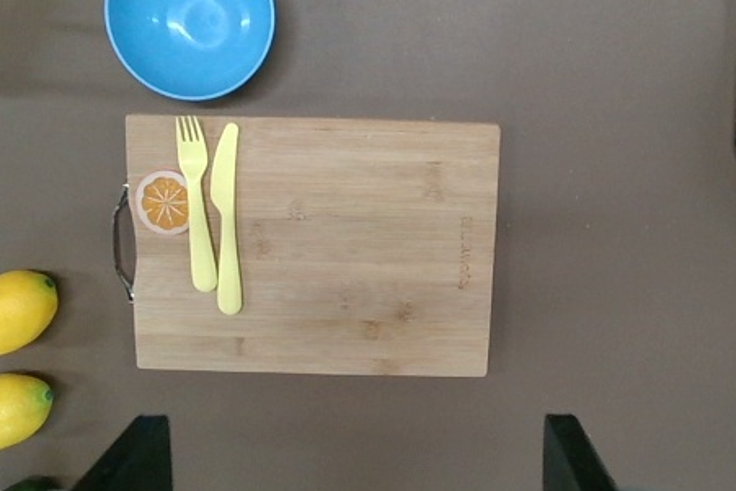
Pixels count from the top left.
Is the orange seen at (162, 211) positioned to the left or right of the gripper in this frame? -> left
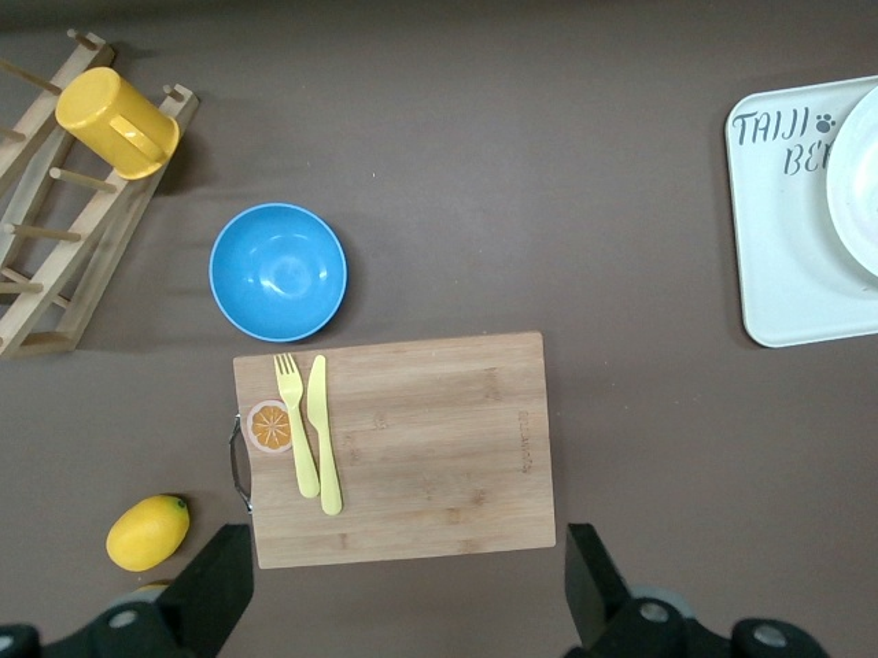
Is the orange seen at (269, 432) positioned to the left or right of the gripper in this frame? -> left
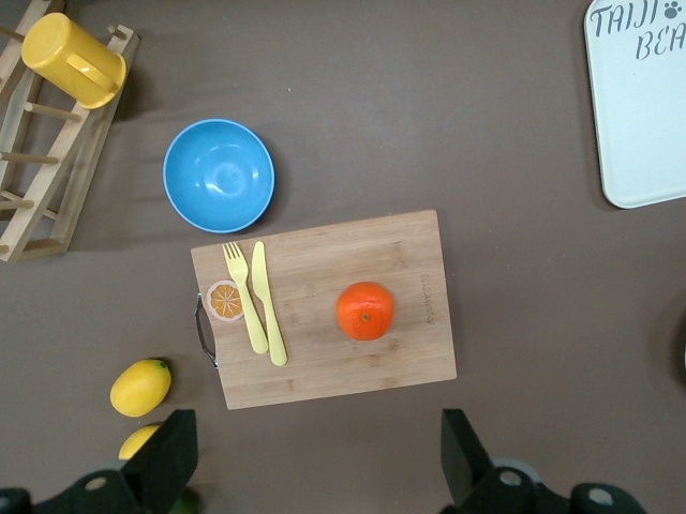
Is the yellow knife positioned to the left or right of the gripper in this frame? -> left
